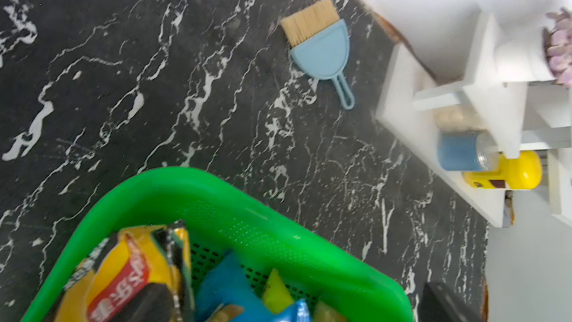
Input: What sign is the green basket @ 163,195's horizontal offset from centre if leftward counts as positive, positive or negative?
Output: positive
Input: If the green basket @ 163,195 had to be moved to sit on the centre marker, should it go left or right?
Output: right
